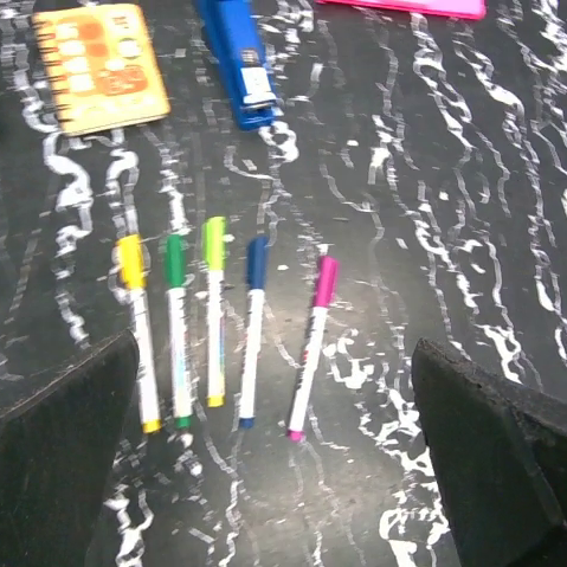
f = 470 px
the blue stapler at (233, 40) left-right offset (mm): left: 33
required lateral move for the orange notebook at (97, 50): left
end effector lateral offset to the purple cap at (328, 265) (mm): right: 41
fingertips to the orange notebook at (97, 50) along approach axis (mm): 298
